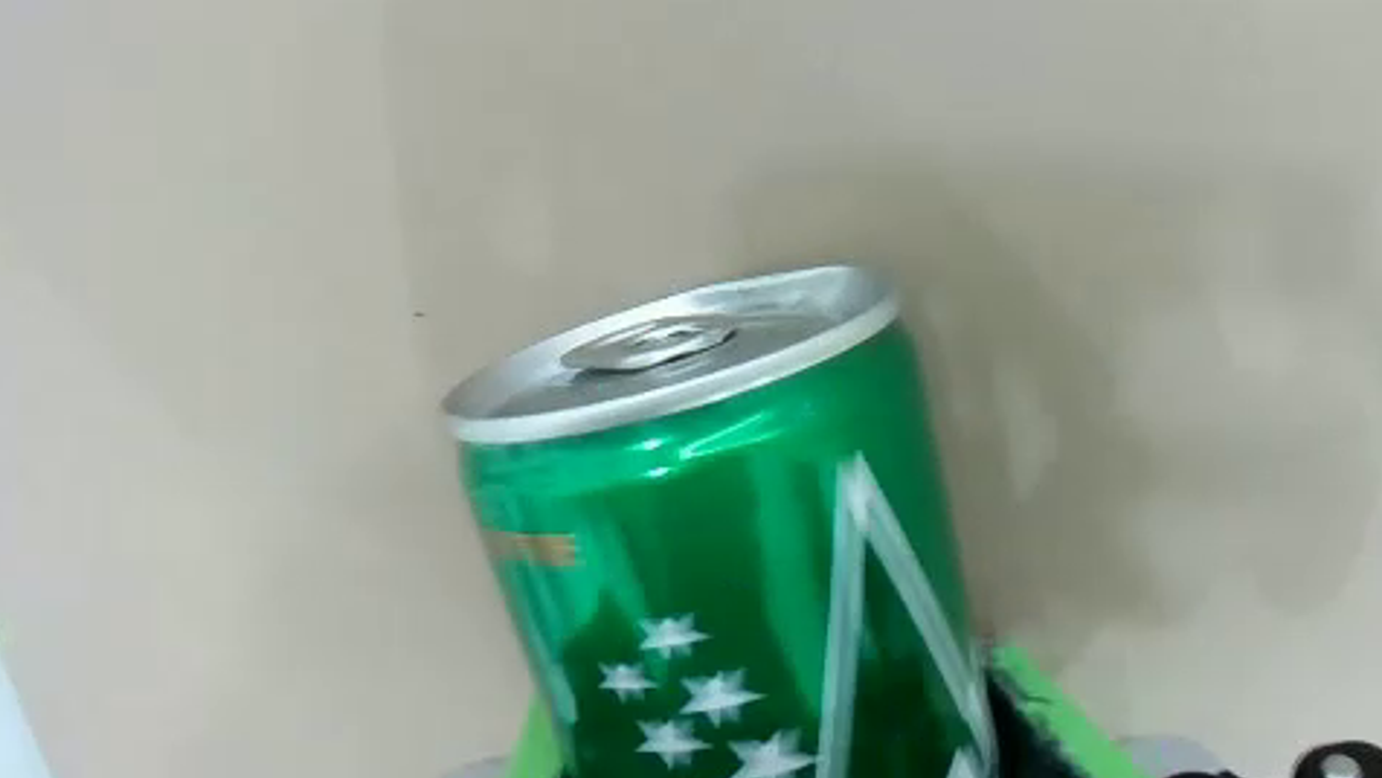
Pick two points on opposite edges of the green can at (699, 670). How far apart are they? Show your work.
Actual size ≈ 4.4 cm
Opposite edges: (547, 704), (966, 611)
Size in pixels = sqrt((966 - 547)^2 + (704 - 611)^2) = 429 px
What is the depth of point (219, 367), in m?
0.154
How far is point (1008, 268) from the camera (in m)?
0.130
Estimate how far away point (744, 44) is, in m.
0.127
